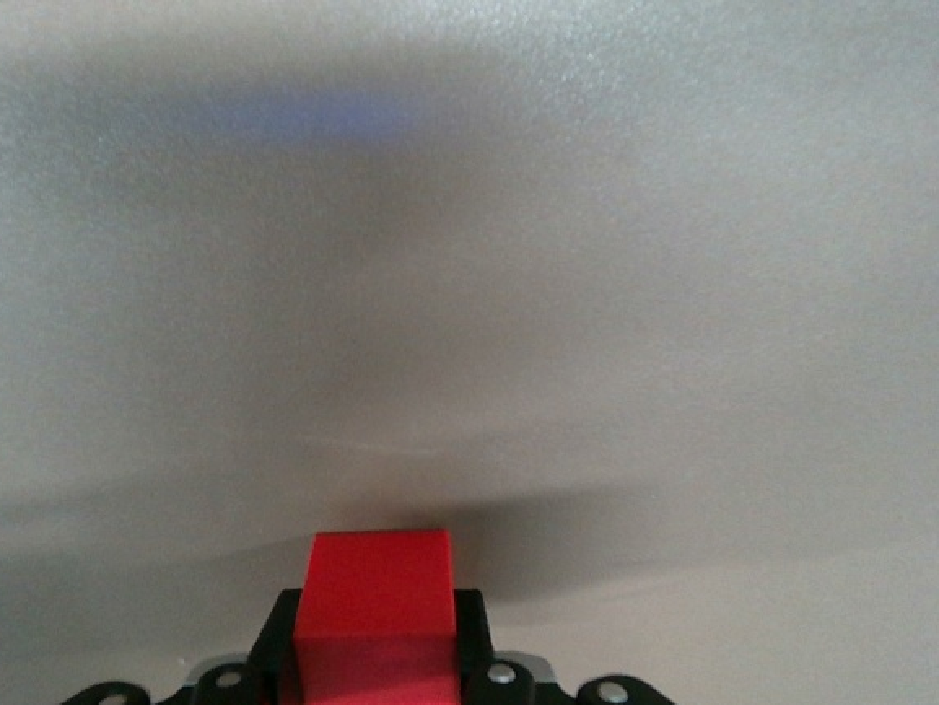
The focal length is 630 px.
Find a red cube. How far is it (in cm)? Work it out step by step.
Position in the image: (376, 647)
Edge pixels: (295, 639), (454, 633)
Apparent size = sqrt((454 - 295)^2 + (639 - 633)^2) = 159 px
Actual size ≈ 3.3 cm
Depth = focal length * actual size / apparent size = 630 * 3.3 / 159 = 13.1 cm
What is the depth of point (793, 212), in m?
0.127
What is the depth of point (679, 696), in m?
0.187
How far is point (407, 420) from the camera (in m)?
0.146
